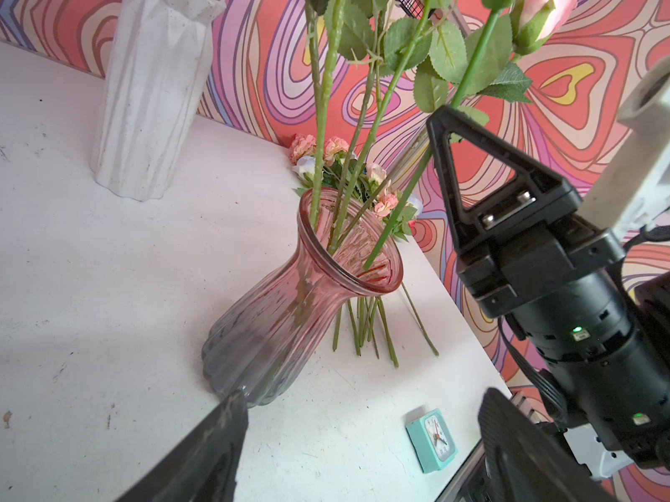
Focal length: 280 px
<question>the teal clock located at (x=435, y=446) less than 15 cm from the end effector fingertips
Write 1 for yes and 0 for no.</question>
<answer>0</answer>
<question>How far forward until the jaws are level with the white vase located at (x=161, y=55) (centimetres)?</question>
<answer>The white vase located at (x=161, y=55): 25.3 cm.</answer>
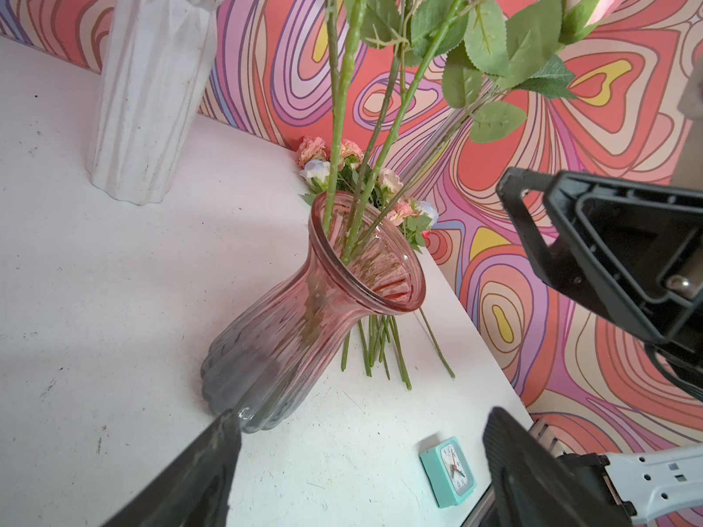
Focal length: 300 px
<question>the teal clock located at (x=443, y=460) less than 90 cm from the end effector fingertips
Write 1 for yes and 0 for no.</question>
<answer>1</answer>
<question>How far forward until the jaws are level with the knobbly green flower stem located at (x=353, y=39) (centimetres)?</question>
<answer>The knobbly green flower stem located at (x=353, y=39): 10.1 cm.</answer>
